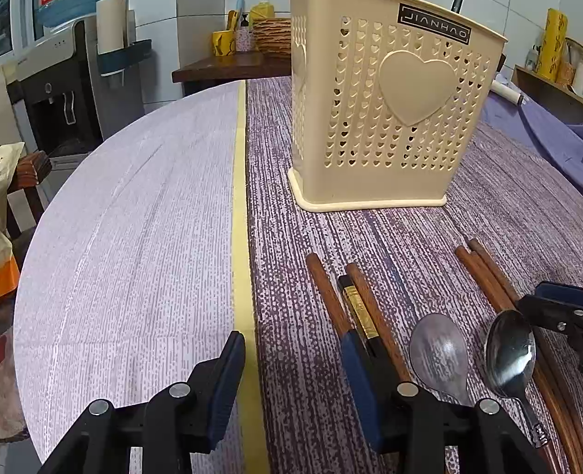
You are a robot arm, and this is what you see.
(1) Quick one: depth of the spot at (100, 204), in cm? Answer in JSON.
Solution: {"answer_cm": 20.9}
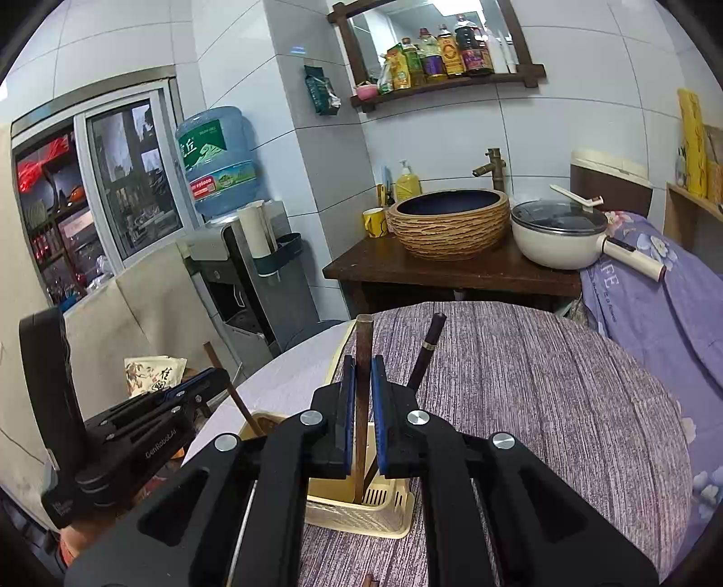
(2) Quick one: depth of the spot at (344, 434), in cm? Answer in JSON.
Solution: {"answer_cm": 7.3}
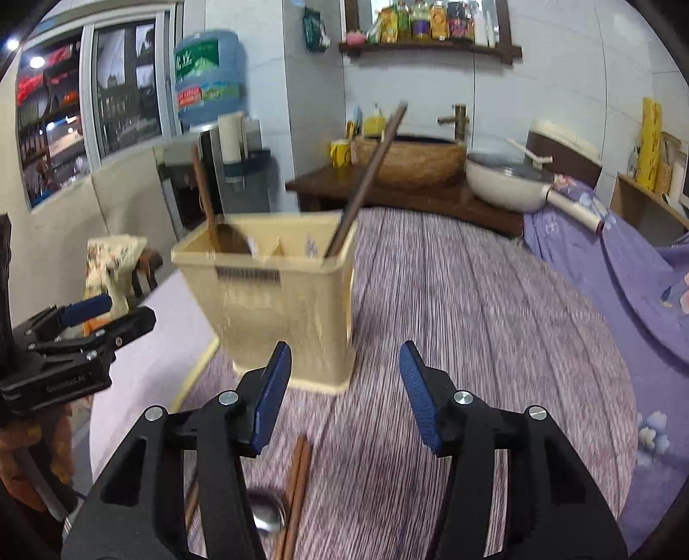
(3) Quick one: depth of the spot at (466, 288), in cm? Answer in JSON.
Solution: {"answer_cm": 36.8}
